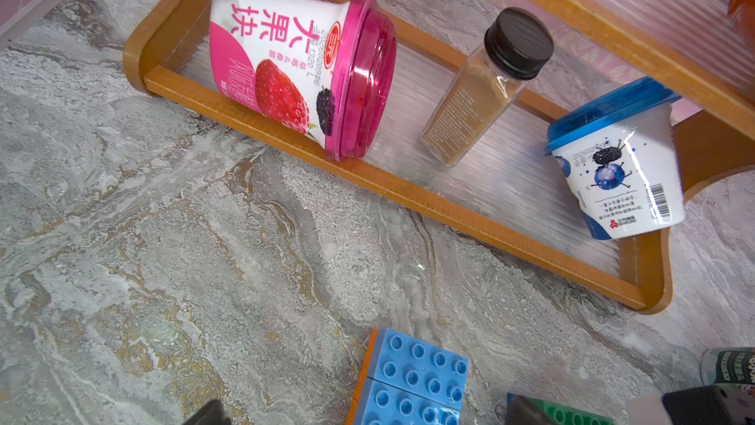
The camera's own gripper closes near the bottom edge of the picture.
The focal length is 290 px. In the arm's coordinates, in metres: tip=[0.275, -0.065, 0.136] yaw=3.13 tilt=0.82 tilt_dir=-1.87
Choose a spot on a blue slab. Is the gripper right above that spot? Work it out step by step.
Blue slab: pixel (404, 418)
Where the gripper would land: (319, 376)
Offset right in the image ≈ 0.049 m
Offset up in the image ≈ -0.020 m
Image right, in the arm's axes = (cos(yaw), sin(yaw)) = (cos(3.13), sin(3.13)) = (-1.000, 0.012)
Image up, in the arm's axes = (-sin(yaw), cos(yaw)) = (-0.012, -1.000)
Move = offset right × image right + offset up × image up = 0.049 × (-1.000, 0.012) + (-0.020) × (-0.012, -1.000) = (-0.049, 0.021) m
New position = tip + move = (0.275, -0.065) + (-0.049, 0.021) = (0.226, -0.044) m
Length of the move = √((-0.049)² + 0.021²) = 0.053 m
Lined up (within 0.02 m)? 0.053 ≥ 0.02, so no
